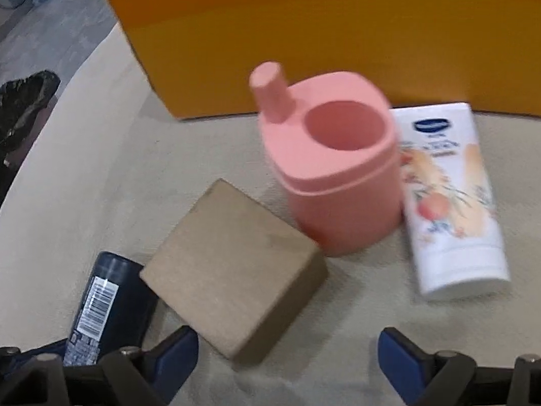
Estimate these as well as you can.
Suppose a hand passes sideways just in front of the lens, blocking the brown cube at (237, 273) later than the pink bottle at (327, 129). From which side, right or left, did it enter? -> Right.
Would it be a mistake to describe the pink bottle at (327, 129) as being to the left of the brown cube at (237, 273) in this photo? -> Yes.
